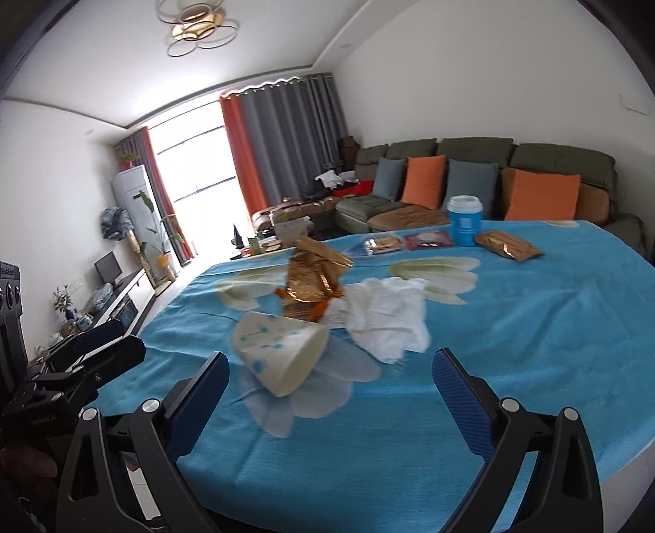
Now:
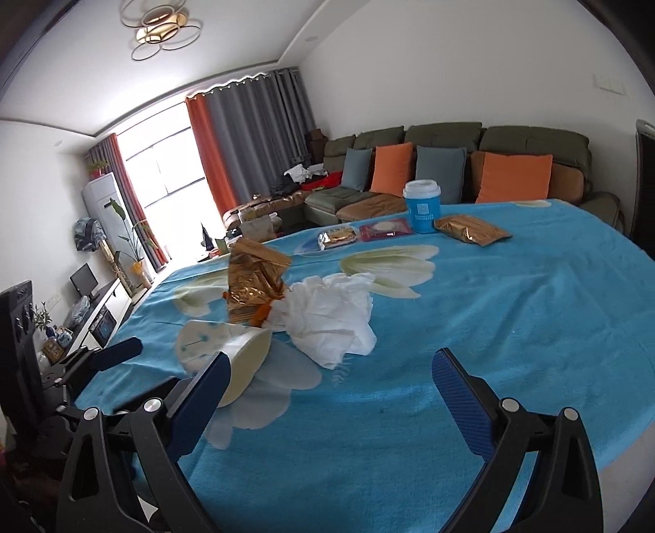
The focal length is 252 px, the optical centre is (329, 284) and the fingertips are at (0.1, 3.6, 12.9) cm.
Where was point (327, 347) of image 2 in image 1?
[389, 343]
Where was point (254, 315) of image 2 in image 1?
[310, 312]
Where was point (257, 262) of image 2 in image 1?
[319, 260]
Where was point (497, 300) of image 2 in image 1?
[533, 310]
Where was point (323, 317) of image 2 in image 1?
[385, 316]
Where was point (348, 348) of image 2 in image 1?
[407, 345]
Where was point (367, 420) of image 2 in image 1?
[424, 411]
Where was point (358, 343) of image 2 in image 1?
[416, 341]
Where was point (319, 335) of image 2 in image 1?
[381, 331]
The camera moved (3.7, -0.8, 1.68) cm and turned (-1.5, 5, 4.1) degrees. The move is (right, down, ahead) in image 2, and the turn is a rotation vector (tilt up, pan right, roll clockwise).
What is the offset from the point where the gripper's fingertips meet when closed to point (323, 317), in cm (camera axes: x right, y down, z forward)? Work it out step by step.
In image 1: (385, 316)
Lens distortion: small
Corrected for the turn = (385, 316) rotated by (1.5, -5, -4.1) degrees = (364, 306)
Disparity in x = 364 - 323 = 41 px
Pixels from centre = 364 - 329 = 35 px
Depth = (focal length * move right - pixels from centre * move ahead) / disparity = (252 * 3.7 - 35 * 1.68) / 41 = (932.4 - 58.8) / 41 = 873.6 / 41 = 21.3 cm
Right of the camera = (x - centre x) * depth / focal length = (323 - 329) * 21.3 / 252 = -0.5 cm
Down from the camera = (y - centre y) * depth / focal length = (317 - 284) * 21.3 / 252 = 2.8 cm
From the fingertips = (right, down, depth) - fingertips = (-0.5, 2.8, 21.3) - (0.1, 3.6, 12.9) = (-0.6, -0.8, 8.4) cm
Between the fingers? no
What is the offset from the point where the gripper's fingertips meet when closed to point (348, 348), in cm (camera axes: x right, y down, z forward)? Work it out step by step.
In image 1: (407, 345)
Lens distortion: too large to triangulate
Depth by eye ≈ 18.9 cm
Right of the camera = (x - centre x) * depth / focal length = (348 - 329) * 18.9 / 252 = 1.4 cm
Down from the camera = (y - centre y) * depth / focal length = (348 - 284) * 18.9 / 252 = 4.8 cm
From the fingertips = (right, down, depth) - fingertips = (1.4, 4.8, 18.9) - (0.1, 3.6, 12.9) = (1.3, 1.2, 6.0) cm
Between the fingers? no
